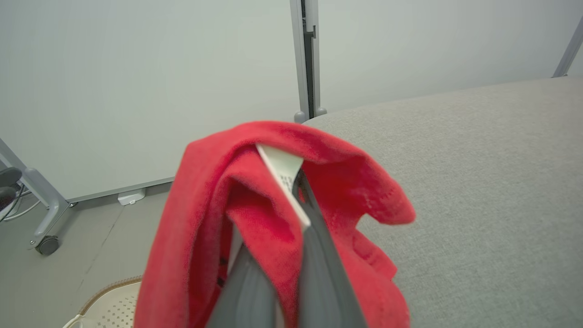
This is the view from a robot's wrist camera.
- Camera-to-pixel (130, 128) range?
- about 69.4 cm
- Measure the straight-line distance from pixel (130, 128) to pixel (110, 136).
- about 7.3 cm
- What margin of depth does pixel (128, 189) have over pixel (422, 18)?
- about 16.7 cm
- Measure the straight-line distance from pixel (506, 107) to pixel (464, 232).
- about 34.1 cm
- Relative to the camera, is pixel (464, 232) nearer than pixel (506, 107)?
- yes
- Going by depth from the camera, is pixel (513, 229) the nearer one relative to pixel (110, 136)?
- yes
